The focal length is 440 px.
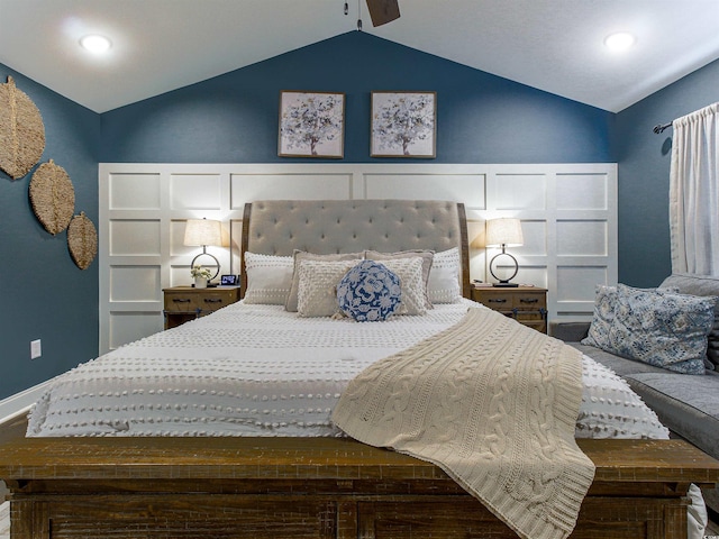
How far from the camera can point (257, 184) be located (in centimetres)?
389

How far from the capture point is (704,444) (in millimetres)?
1603

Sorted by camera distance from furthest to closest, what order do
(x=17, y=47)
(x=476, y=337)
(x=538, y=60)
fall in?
1. (x=538, y=60)
2. (x=17, y=47)
3. (x=476, y=337)

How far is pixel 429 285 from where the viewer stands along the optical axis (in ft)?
10.0

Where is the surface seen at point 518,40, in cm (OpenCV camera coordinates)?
(119, -171, 332)

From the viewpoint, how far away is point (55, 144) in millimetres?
3357

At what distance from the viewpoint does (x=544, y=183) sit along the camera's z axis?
12.8ft

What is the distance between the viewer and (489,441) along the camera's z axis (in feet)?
3.85

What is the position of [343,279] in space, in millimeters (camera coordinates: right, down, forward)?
(-92, 54, 2521)

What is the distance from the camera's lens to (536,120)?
3.90 m

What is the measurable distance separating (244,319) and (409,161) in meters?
2.24

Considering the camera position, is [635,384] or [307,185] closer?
[635,384]

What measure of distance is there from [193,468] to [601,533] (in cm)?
108

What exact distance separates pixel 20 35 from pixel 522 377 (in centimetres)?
341

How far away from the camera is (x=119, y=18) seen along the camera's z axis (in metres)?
2.86

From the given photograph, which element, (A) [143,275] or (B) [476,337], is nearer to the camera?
(B) [476,337]

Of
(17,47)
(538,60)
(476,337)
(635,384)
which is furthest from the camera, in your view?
(538,60)

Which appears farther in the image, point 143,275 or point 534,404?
point 143,275

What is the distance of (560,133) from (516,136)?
39 centimetres

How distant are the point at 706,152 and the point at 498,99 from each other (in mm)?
1614

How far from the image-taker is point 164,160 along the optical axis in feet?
12.8

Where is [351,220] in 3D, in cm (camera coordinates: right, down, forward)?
(-7, -40, 368)

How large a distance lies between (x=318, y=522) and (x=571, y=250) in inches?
137
